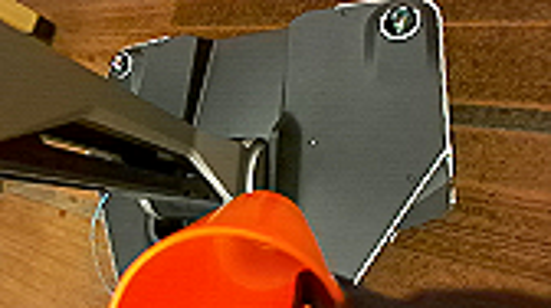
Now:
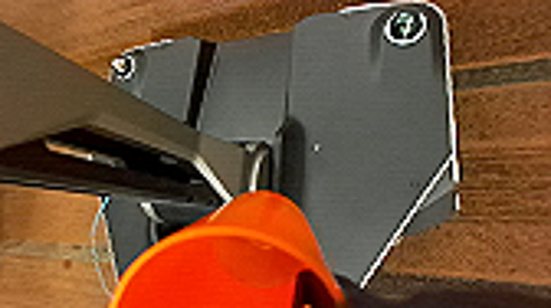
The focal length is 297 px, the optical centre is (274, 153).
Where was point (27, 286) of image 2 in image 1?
[23, 228]
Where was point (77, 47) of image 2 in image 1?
[99, 3]
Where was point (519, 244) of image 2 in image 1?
[493, 290]
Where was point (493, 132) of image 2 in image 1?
[493, 176]
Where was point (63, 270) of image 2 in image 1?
[57, 220]
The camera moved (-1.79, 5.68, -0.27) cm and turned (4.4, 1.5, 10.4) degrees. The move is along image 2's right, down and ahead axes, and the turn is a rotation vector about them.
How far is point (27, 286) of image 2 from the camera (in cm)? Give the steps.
In image 1: (23, 228)
Lens distortion: small
Corrected for the turn = (23, 228) rotated by (-4.4, -1.5, -10.4) degrees = (23, 302)
Disparity in y = 302 - 286 = 16 px
Pixels from centre = 302 - 153 = 149 px
Depth = (focal length * move down - pixels from centre * move ahead) / disparity = (297 * 5.68 - 149 * (-0.27)) / 16 = (1686.96 - (-40.23)) / 16 = 1727.19 / 16 = 107.9 cm
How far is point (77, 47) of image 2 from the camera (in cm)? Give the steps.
In image 1: (99, 3)
Lens distortion: small
Corrected for the turn = (99, 3) rotated by (-4.4, -1.5, -10.4) degrees = (72, 62)
Disparity in y = 62 - 47 = 15 px
Pixels from centre = 62 - 153 = -91 px
Depth = (focal length * move down - pixels from centre * move ahead) / disparity = (297 * 5.68 - (-91) * (-0.27)) / 15 = (1686.96 - 24.57) / 15 = 1662.39 / 15 = 110.8 cm
